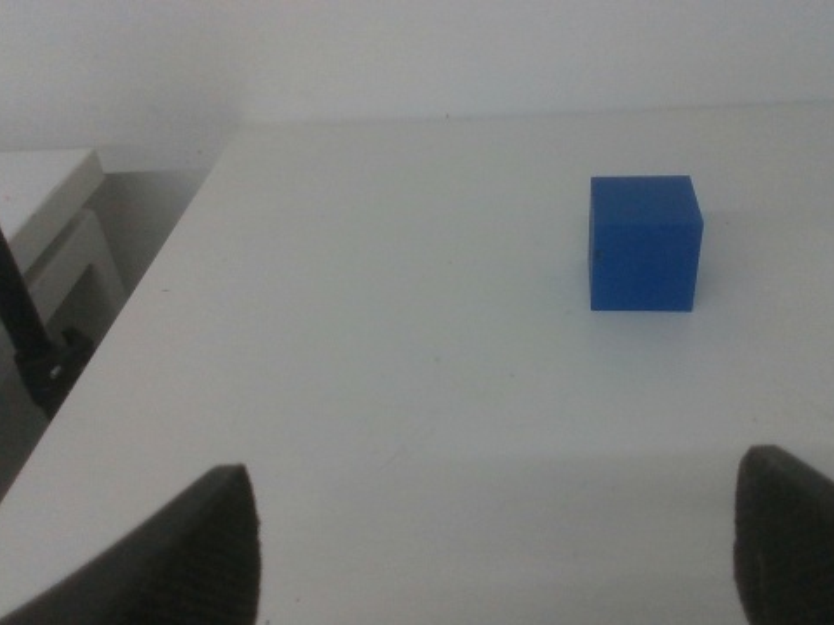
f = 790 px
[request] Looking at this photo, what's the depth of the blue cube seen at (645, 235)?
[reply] 35.3 cm
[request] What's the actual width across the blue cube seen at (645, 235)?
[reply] 4.9 cm
